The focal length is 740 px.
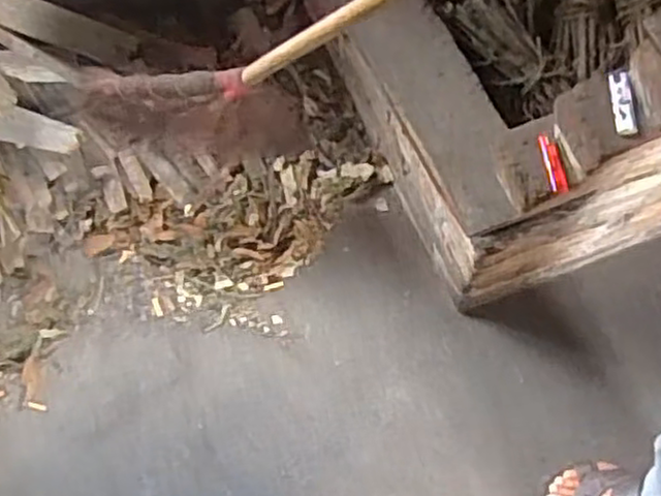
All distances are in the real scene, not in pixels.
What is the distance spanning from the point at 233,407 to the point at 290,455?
135 mm

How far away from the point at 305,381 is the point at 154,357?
0.29 metres

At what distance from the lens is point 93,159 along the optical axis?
4.596 ft

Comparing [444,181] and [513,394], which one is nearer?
[444,181]

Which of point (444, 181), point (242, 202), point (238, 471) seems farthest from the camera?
point (242, 202)

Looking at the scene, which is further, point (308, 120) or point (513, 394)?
point (308, 120)

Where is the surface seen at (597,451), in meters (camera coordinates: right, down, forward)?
(0.464, 0.354, 1.278)

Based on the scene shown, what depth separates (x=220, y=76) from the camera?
41.55 inches

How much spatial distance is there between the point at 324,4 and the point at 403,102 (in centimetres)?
36.0

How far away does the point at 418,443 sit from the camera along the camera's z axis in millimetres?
1286

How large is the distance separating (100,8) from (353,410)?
959 millimetres

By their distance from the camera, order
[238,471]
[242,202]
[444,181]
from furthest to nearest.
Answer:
[242,202]
[238,471]
[444,181]

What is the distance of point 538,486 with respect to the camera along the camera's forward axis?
4.115 feet

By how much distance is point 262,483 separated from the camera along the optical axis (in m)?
1.26

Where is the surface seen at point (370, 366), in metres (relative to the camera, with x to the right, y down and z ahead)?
(0.071, 0.214, 1.324)

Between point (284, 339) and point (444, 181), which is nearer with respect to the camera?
point (444, 181)

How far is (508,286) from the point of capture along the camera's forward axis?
1335mm

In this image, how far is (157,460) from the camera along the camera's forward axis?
1287 mm

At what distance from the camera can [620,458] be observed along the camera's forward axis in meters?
1.28

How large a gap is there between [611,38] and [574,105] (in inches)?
15.59

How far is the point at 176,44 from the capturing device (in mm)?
1513

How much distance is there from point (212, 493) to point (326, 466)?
0.20 m

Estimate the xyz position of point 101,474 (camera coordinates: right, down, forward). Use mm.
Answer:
(-405, 401, 1273)
